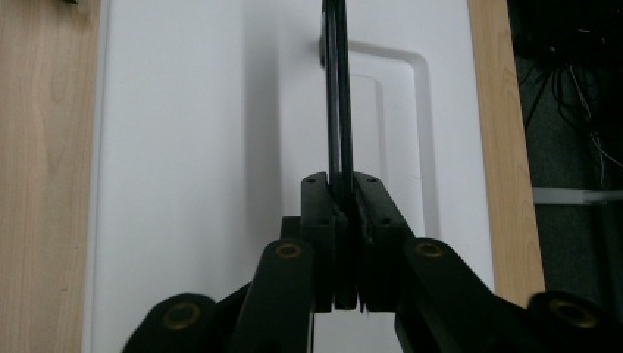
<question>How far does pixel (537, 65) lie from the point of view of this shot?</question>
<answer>1.38m</answer>
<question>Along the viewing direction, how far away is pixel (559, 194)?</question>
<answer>1.31m</answer>
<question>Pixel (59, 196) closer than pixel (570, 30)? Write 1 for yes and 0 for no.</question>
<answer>1</answer>
